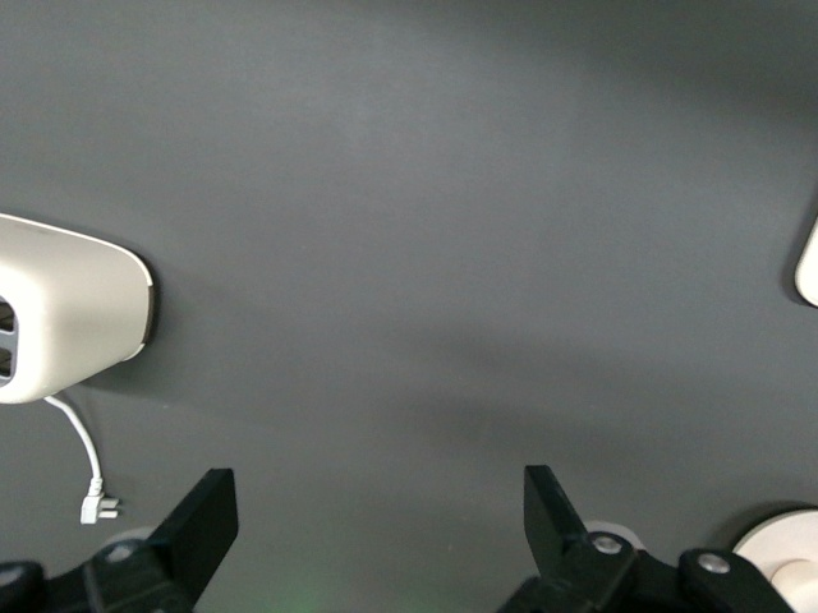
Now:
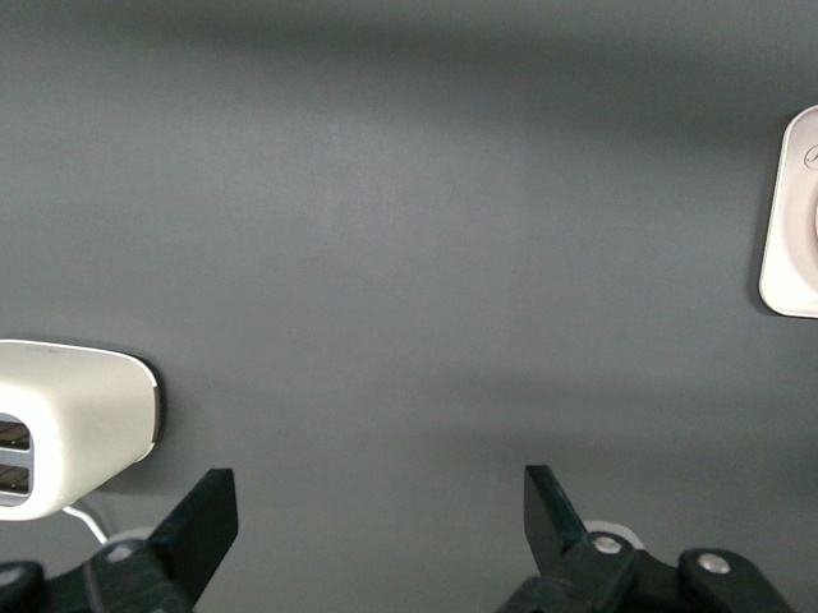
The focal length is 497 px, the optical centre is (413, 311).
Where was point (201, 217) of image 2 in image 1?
[217, 109]
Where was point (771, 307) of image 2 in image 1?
[802, 294]
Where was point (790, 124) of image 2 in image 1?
out of view
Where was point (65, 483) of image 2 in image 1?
[49, 373]
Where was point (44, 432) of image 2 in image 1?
[31, 317]
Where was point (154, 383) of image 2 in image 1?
[149, 282]
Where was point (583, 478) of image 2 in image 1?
[577, 438]
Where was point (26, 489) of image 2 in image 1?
[7, 372]
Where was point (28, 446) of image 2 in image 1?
[12, 328]
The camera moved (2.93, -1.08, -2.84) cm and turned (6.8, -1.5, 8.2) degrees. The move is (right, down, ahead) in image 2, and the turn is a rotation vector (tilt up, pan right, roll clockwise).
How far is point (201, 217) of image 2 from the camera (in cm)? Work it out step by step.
Same point in image 1: (217, 109)
Lens distortion: small
Without the rotation = (217, 109) rotated by (-6.8, 1.5, -8.2) degrees = (217, 204)
Parallax in x = 217 - 201 = 16 px
Pixels from centre = 217 - 413 = -196 px
Depth = (focal length * move right - pixels from centre * move ahead) / parallax = (497 * 2.93 - (-196) * (-2.84)) / 16 = (1456.21 - 556.64) / 16 = 899.57 / 16 = 56.2 cm
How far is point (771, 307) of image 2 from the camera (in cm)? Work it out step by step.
Same point in image 1: (802, 294)
Lens distortion: small
Without the rotation = (802, 294) rotated by (-6.8, 1.5, -8.2) degrees = (820, 296)
Parallax in x = 820 - 771 = 49 px
Pixels from centre = 820 - 413 = 407 px
Depth = (focal length * move right - pixels from centre * move ahead) / parallax = (497 * 2.93 - 407 * (-2.84)) / 49 = (1456.21 - (-1155.88)) / 49 = 2612.09 / 49 = 53.3 cm
